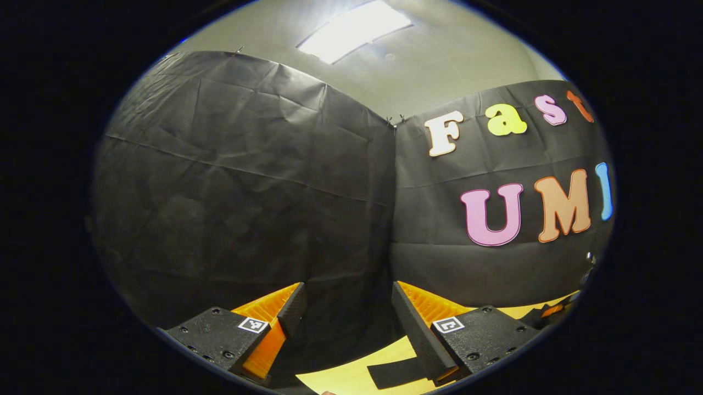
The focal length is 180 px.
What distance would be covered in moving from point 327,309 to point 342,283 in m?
0.136

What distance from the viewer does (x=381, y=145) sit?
0.991 meters

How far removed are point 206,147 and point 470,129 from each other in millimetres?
1112

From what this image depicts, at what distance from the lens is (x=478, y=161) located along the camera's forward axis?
64.6cm

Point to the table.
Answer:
[351,378]

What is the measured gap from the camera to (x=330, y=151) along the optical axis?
69.9 centimetres

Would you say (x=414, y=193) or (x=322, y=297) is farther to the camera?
(x=414, y=193)

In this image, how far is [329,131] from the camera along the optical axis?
2.328 feet

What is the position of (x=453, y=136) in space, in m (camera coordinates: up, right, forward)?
(0.384, 0.551, 0.761)

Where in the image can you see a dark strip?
[392, 373]

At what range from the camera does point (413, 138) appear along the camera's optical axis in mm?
983

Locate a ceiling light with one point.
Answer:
(351, 30)

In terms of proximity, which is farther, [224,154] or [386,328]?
[386,328]

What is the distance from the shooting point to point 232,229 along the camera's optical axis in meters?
0.392

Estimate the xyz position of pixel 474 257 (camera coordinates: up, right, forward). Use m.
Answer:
(-0.285, 0.534, 0.579)

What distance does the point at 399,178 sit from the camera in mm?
1019

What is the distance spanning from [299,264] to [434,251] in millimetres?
610

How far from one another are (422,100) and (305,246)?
1.116 metres

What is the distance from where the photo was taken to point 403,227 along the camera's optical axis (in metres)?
0.907
